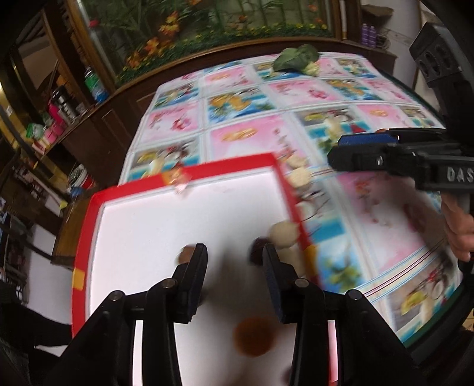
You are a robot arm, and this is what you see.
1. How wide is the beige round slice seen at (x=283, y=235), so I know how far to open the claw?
Around 3 centimetres.
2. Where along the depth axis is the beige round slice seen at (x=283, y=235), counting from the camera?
Around 15 centimetres.
